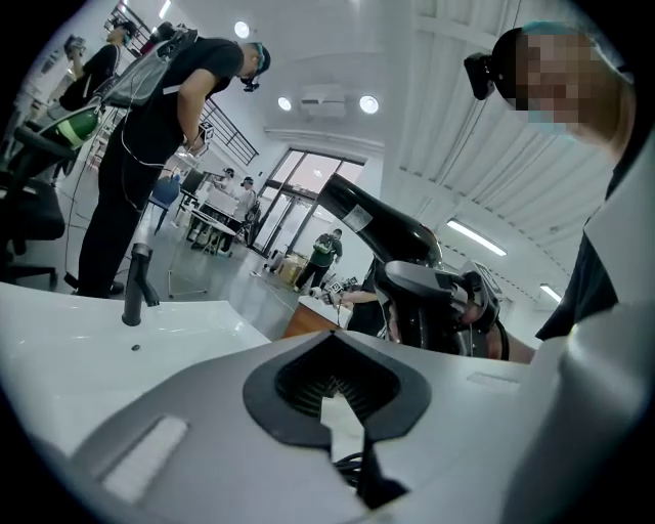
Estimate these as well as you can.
depth reading for the spot at pixel (412, 191): 2.1 m
direct distance the spot at pixel (412, 191)–the dryer seen at (379, 230): 2.5 m
the dryer seen at (379, 230) observed depth: 0.2 m
the spot at pixel (462, 181) vs the spot at pixel (300, 188) farther: the spot at pixel (300, 188)
extra camera distance the spot at pixel (298, 220) compared to the spot at pixel (355, 251): 0.8 m
